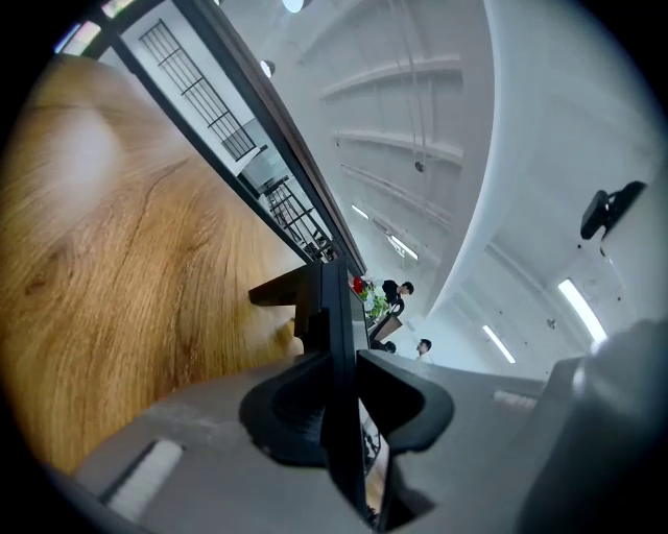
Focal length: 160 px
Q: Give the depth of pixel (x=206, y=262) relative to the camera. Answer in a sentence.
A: Relative to the camera, pixel (x=206, y=262) sits at a depth of 0.13 m.
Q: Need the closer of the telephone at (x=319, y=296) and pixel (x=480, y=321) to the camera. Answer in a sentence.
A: For the telephone at (x=319, y=296) versus pixel (x=480, y=321), closer to the camera is the telephone at (x=319, y=296).
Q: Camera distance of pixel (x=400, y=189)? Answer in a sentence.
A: From where the picture was taken, pixel (x=400, y=189) is about 3.23 m away.
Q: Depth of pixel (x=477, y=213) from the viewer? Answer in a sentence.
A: Pixel (x=477, y=213) is at a depth of 1.18 m.
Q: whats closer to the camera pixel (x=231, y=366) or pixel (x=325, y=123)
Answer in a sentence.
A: For pixel (x=231, y=366) versus pixel (x=325, y=123), closer to the camera is pixel (x=231, y=366).
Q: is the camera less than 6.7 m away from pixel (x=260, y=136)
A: yes
